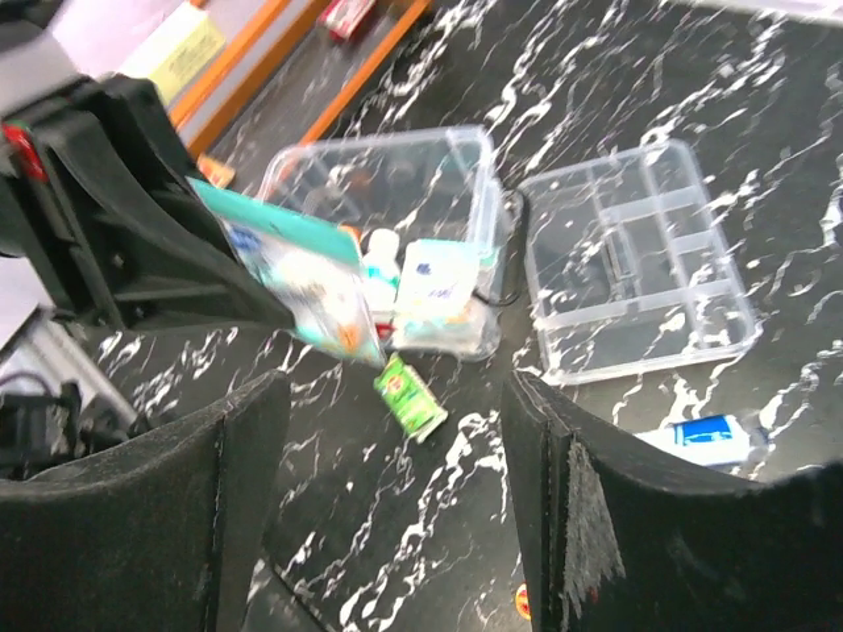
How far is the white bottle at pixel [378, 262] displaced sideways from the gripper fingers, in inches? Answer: Left 1 in
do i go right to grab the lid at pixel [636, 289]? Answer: Yes
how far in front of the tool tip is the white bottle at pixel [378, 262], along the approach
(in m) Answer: 0.28 m
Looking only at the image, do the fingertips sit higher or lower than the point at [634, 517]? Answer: Higher
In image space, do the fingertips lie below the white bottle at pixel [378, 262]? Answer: Yes
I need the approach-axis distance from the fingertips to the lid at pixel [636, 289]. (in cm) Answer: 22 cm
